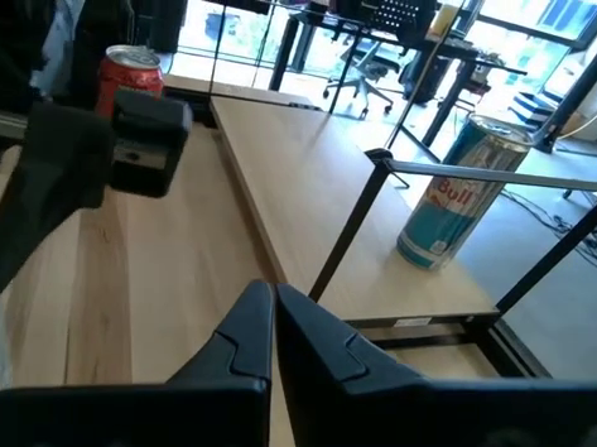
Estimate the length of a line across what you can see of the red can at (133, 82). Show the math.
True size ≈ 6.2 cm
Edges: (100, 79), (164, 86)
Size in the image = √((164 − 100)² + (86 − 79)²) = 64 px
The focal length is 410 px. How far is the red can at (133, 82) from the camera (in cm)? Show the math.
Depth = focal length × true size ÷ size in the image = 410 × 6.2 ÷ 64 = 39.7 cm
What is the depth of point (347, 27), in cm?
219.0
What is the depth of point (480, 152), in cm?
31.6
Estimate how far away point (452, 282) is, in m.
0.38
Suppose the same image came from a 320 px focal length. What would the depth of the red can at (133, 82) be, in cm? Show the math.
Depth = focal length × true size ÷ size in the image = 320 × 6.2 ÷ 64 = 31.0 cm
